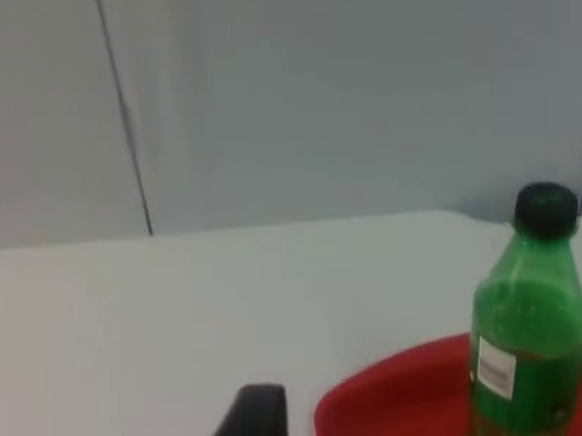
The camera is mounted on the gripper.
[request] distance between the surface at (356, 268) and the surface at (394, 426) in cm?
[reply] ~16.4 cm
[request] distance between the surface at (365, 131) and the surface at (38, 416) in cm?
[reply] ~33.5 cm
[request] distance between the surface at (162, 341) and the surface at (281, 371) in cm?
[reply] ~9.9 cm
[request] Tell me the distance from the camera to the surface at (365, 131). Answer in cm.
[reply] Approximately 73.2 cm.
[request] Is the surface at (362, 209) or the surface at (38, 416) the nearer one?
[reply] The closer one is the surface at (38, 416).
